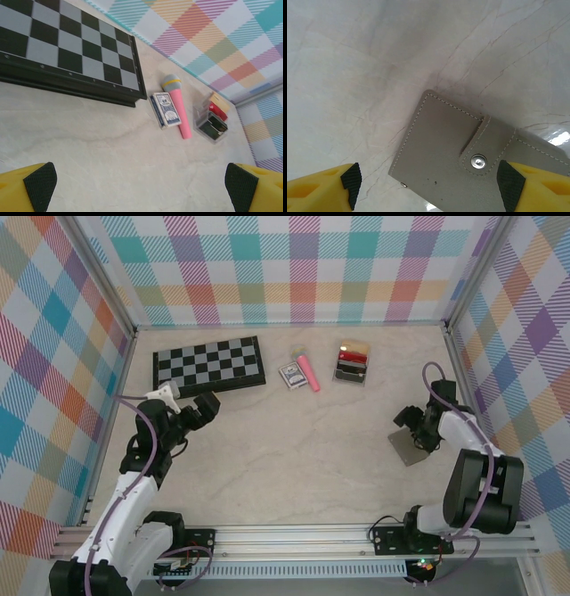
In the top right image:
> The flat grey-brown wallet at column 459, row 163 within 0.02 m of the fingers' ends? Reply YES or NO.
NO
